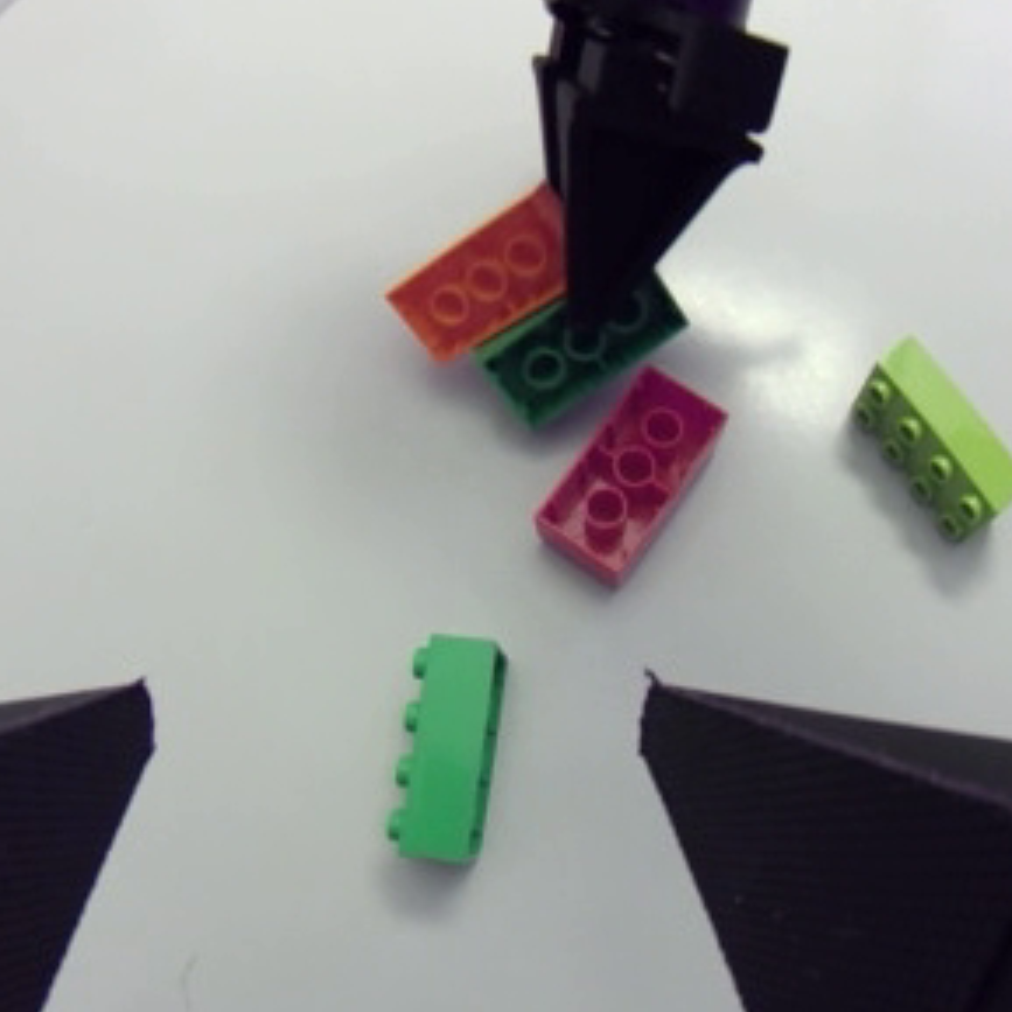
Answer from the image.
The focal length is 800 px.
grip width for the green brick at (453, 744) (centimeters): 2.4
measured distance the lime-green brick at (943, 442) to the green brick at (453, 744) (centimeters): 17.4
